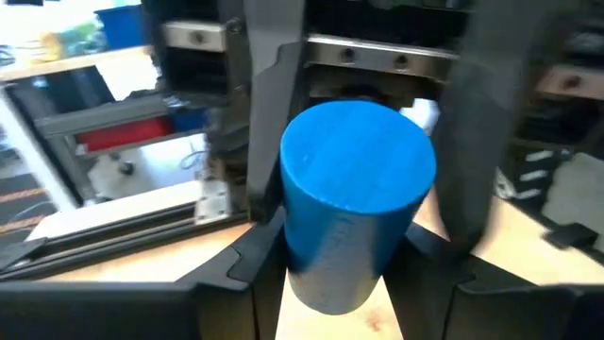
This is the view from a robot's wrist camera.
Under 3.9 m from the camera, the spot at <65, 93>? Yes.
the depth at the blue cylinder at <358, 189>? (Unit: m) Approximately 0.05 m.
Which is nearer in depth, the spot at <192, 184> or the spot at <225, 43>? The spot at <225, 43>.
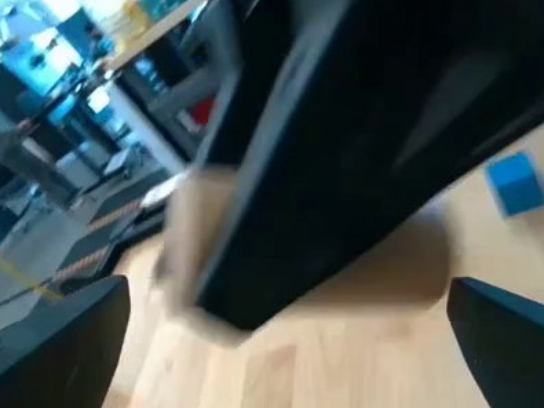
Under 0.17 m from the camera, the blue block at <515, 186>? No.
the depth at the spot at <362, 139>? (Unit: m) Approximately 0.08 m.
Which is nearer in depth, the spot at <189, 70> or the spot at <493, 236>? The spot at <493, 236>.
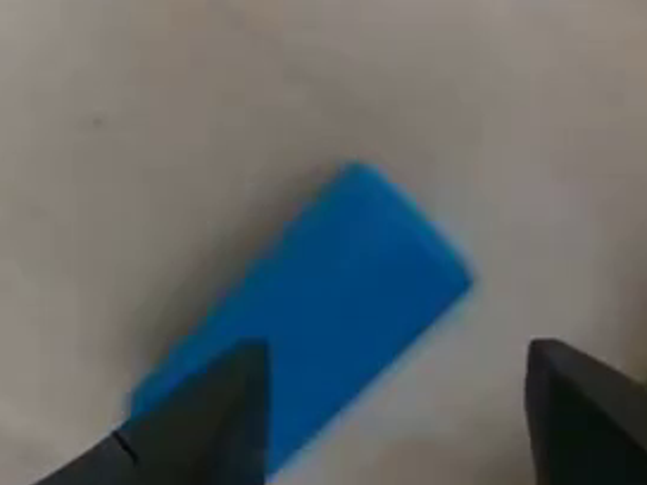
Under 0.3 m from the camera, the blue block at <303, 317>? Yes.
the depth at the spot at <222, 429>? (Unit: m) Approximately 0.08 m.
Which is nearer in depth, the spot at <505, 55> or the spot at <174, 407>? The spot at <174, 407>.
